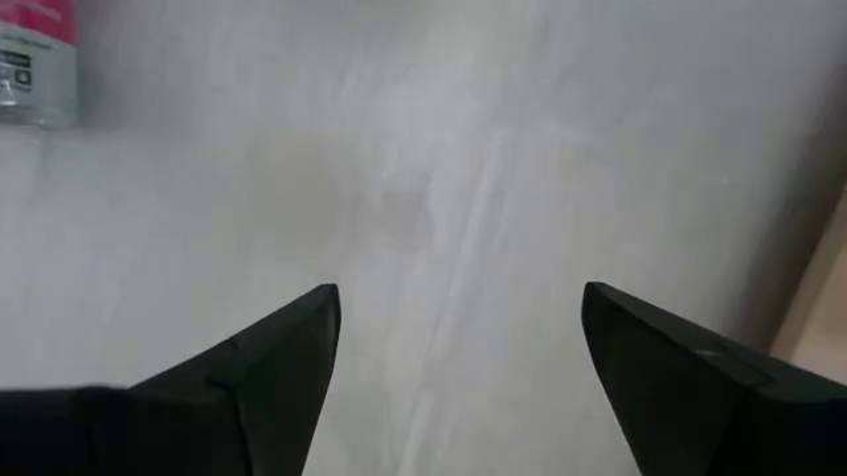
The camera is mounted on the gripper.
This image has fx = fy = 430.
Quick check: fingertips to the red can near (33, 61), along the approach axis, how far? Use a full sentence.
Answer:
Along where the gripper points, the separation between its tips and the red can near (33, 61) is 59mm.
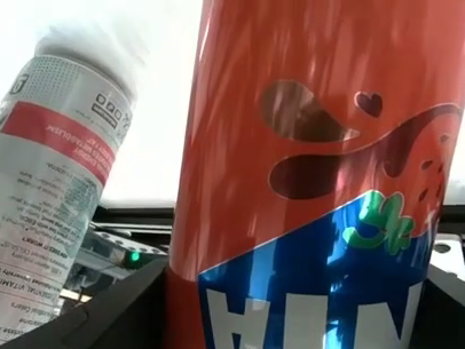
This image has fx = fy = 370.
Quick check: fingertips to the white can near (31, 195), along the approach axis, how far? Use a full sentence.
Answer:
Along where the gripper points, the separation between its tips and the white can near (31, 195) is 47mm.
